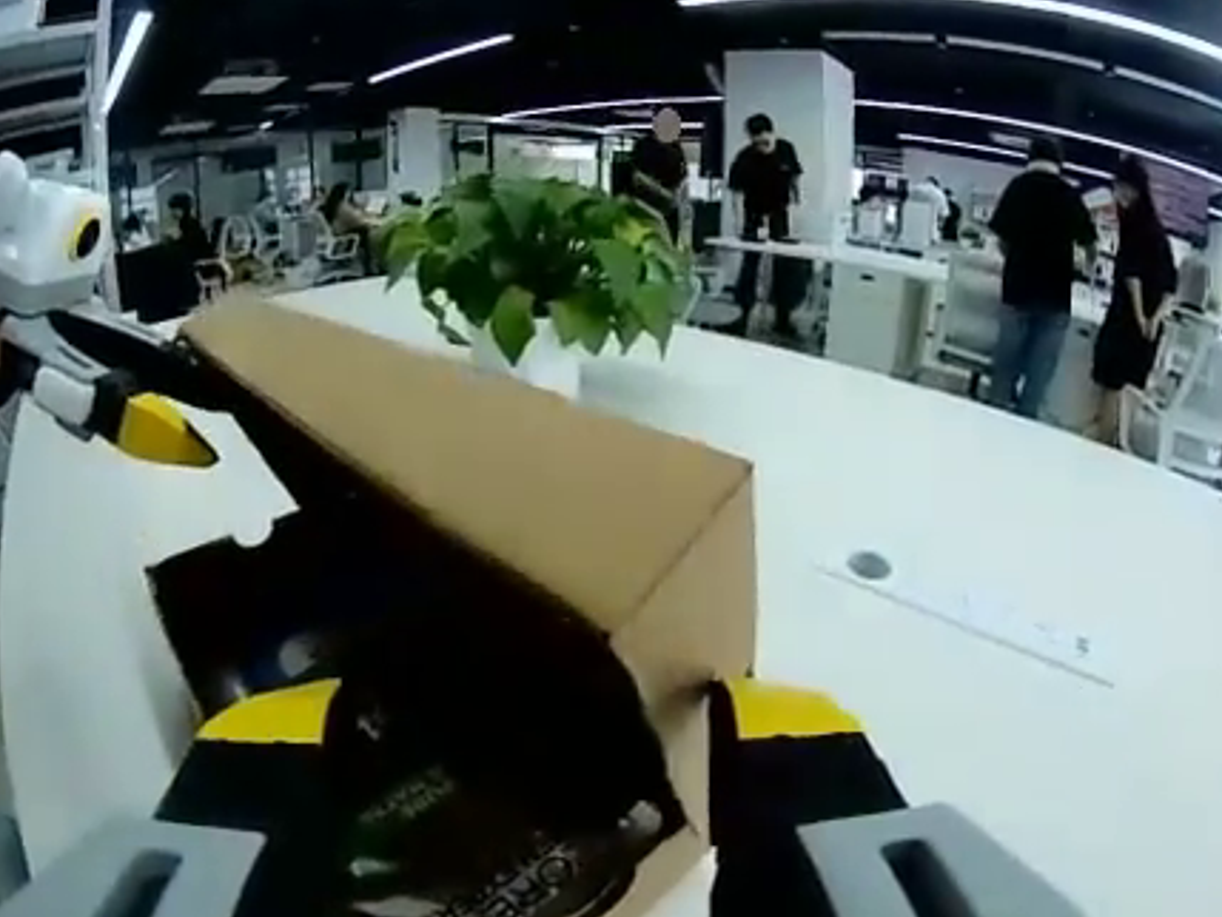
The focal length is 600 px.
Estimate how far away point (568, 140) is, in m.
5.669
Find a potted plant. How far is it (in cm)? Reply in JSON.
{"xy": [534, 271], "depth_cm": 63.6}
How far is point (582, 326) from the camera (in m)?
0.645
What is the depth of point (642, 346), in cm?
104.8
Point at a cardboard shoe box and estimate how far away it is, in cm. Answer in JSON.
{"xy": [559, 764], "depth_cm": 20.7}
